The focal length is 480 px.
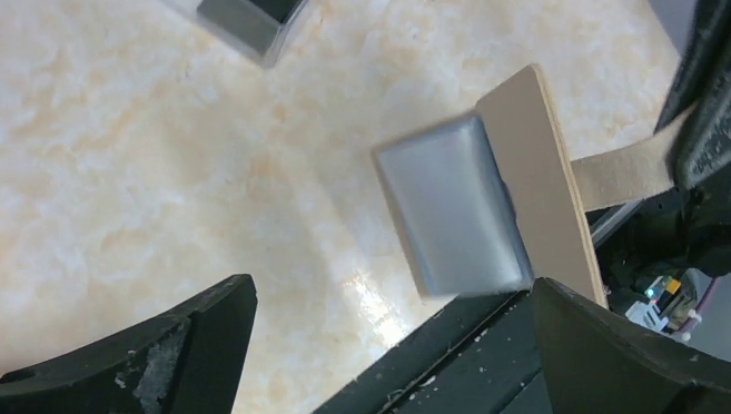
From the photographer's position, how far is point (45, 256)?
316 millimetres

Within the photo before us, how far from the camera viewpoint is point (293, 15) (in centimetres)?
42.1

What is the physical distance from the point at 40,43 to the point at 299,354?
0.284 m

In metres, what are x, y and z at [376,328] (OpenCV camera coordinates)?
(0.009, 0.098, 0.382)

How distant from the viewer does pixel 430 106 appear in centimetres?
45.0

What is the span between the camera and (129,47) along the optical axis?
0.368m

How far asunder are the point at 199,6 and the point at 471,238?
297 mm

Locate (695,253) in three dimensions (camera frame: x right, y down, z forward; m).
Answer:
(0.291, 0.041, 0.405)

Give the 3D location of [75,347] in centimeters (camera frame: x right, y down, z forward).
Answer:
(-18.5, 9.0, 30.9)

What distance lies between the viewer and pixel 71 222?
32.6 centimetres

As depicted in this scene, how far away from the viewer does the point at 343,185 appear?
1.315 feet

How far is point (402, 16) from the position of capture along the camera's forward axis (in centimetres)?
46.4

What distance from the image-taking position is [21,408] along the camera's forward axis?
5.8cm

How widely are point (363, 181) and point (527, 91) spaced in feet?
0.773

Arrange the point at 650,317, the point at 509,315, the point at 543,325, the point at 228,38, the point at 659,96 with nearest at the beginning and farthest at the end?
the point at 543,325
the point at 228,38
the point at 509,315
the point at 650,317
the point at 659,96

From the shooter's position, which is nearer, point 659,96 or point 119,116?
point 119,116

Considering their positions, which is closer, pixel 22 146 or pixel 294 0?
pixel 22 146

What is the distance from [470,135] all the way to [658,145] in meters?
0.074

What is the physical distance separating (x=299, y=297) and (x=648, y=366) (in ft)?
1.009

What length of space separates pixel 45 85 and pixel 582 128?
488mm

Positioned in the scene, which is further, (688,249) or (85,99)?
(688,249)

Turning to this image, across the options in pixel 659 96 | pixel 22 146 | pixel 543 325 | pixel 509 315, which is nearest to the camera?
pixel 543 325

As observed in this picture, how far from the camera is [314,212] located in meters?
0.387
